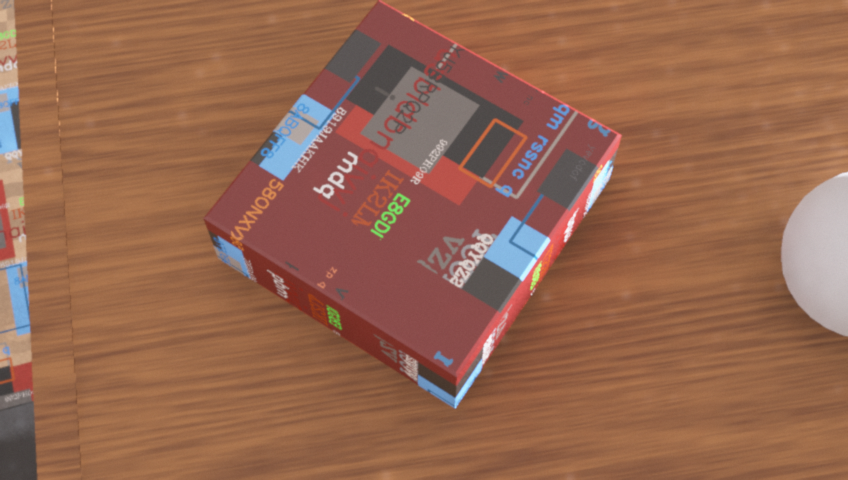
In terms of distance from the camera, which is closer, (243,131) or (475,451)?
(475,451)

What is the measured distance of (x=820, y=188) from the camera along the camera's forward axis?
0.326m

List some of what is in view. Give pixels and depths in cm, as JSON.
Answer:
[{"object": "box", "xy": [413, 199], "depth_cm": 32.8}]

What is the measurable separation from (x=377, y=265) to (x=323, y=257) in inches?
0.54

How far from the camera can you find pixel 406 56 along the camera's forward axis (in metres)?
0.345

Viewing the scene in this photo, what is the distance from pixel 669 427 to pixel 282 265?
10.7 cm

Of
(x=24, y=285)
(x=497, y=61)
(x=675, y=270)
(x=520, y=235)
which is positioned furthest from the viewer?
(x=24, y=285)

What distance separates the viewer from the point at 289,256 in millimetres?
322

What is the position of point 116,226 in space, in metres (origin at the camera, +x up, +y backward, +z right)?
(0.004, -0.356, -0.084)

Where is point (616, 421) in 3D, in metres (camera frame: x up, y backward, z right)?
(-0.047, -0.333, 0.049)

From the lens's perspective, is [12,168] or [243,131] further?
[12,168]

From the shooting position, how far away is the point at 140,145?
366 mm

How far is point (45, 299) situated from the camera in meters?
0.347

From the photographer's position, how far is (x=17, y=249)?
6.032 ft

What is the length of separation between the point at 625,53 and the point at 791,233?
0.081 metres

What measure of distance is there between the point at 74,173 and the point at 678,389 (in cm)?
17.5

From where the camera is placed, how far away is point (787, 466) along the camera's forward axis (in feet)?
1.077

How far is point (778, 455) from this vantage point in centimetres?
32.9
